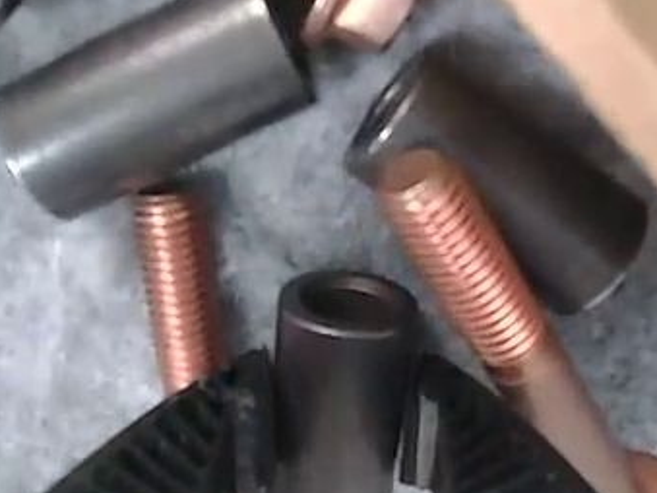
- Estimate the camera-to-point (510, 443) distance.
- Maybe 10.5 centimeters.
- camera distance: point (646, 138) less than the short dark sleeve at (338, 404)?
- Yes.
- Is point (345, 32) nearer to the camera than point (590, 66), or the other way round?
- Looks like point (590, 66).
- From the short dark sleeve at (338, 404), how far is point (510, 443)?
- I get 2.1 centimeters.
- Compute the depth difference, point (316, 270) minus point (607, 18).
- 5.4 centimeters farther.
